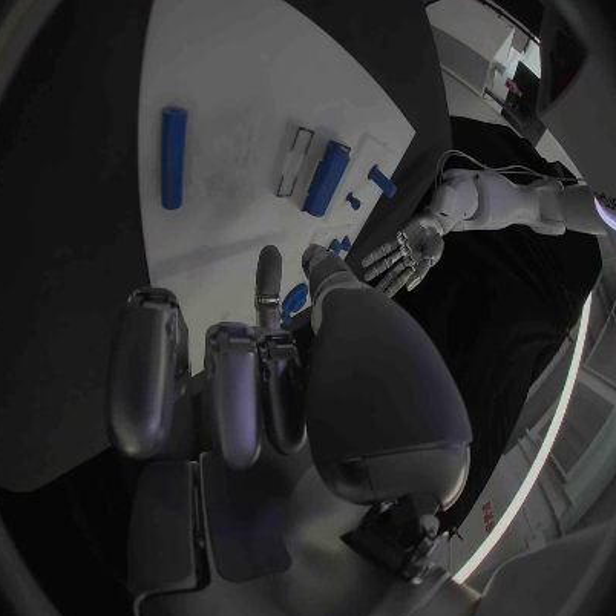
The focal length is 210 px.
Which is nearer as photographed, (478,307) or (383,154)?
(383,154)

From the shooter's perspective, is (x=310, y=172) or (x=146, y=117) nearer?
(x=146, y=117)

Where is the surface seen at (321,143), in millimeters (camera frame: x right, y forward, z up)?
(14, 185, 134)

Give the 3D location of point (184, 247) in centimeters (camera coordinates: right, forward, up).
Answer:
(-10.4, 15.3, 4.1)

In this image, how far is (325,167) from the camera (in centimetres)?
18.0

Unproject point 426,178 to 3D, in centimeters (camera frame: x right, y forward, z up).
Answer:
(37.8, 54.7, 32.8)

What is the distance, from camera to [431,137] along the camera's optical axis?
1.224 feet

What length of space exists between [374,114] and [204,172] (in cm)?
21.3

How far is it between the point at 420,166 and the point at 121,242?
604 mm

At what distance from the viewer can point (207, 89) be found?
89mm

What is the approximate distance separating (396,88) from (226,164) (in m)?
0.24

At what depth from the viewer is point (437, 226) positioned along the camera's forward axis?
39.5 cm

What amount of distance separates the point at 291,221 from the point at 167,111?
0.574 ft

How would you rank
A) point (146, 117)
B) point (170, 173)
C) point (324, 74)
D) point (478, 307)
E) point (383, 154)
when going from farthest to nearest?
point (478, 307) > point (383, 154) > point (324, 74) > point (170, 173) > point (146, 117)

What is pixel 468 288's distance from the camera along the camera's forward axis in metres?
0.73

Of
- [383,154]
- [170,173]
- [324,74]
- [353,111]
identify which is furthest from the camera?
[383,154]

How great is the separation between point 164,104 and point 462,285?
3.216ft

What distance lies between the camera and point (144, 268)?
0.15 meters

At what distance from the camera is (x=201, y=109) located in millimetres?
95

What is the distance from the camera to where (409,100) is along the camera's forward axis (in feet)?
0.77

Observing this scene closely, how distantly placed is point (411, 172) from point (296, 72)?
0.42m

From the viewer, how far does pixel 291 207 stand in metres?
0.22

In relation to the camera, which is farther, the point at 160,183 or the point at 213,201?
the point at 213,201
